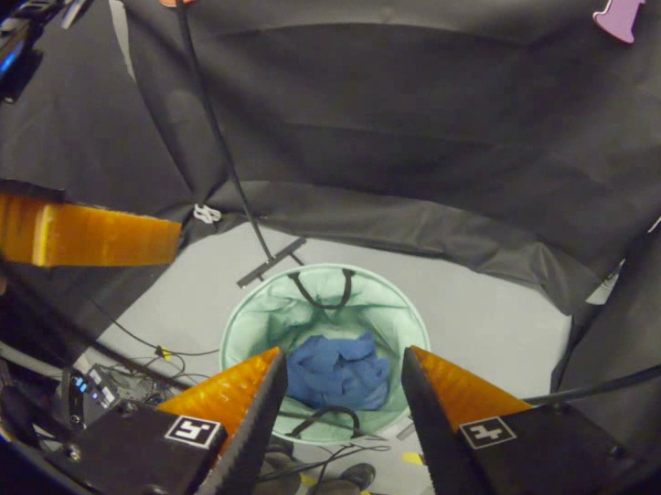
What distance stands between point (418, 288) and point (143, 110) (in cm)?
107.6

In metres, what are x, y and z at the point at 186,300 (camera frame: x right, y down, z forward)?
(-0.580, 0.241, 1.055)

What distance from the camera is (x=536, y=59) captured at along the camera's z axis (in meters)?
0.375

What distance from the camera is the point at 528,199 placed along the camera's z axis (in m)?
0.699

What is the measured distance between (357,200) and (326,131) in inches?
12.79

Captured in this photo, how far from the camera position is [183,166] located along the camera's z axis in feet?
2.841

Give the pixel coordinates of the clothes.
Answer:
[339, 373]

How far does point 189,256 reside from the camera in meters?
1.189

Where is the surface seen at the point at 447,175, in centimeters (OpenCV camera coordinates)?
(33.9, -23.6, 77.8)

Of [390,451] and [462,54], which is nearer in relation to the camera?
[462,54]

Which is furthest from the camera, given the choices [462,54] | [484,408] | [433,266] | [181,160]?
[433,266]

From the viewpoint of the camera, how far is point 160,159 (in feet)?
2.603

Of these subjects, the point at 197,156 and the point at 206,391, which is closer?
the point at 206,391

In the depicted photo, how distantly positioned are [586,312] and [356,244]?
3.011 ft

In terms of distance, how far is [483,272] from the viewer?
94.6 centimetres

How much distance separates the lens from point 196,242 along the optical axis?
123.2 cm

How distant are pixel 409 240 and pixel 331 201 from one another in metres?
0.330

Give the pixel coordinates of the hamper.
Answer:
(269,314)

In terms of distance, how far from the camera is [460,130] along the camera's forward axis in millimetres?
633
